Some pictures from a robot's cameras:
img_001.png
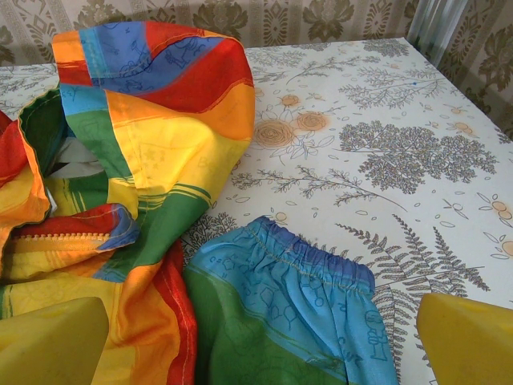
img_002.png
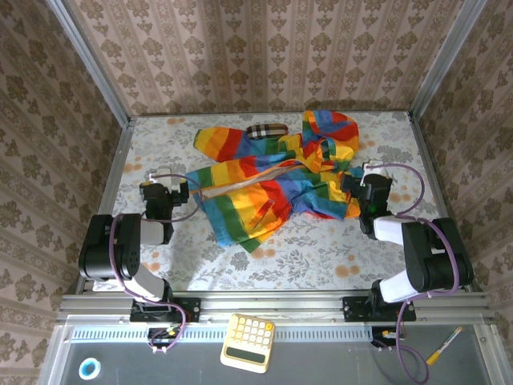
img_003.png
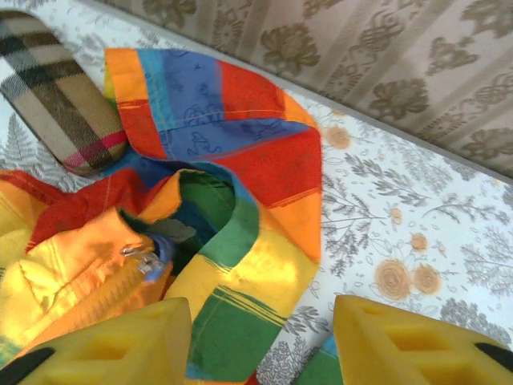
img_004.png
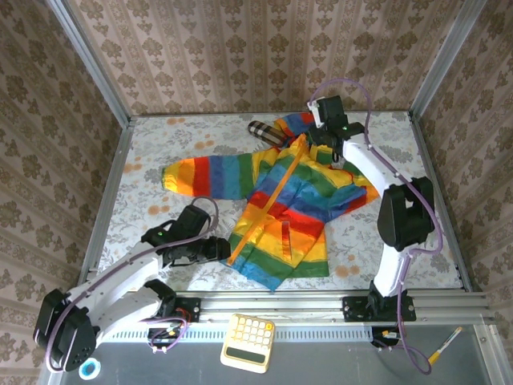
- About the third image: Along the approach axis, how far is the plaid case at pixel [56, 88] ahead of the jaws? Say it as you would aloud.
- one hundred eighty-six millimetres
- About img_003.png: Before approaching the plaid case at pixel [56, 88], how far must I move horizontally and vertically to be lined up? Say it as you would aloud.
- one hundred fifty-eight millimetres left; forty-three millimetres up
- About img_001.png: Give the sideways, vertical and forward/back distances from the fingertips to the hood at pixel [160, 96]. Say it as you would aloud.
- eighty-six millimetres left; thirty-two millimetres up; two hundred sixteen millimetres forward
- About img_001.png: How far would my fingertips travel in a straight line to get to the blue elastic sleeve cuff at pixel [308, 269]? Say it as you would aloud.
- ninety-seven millimetres
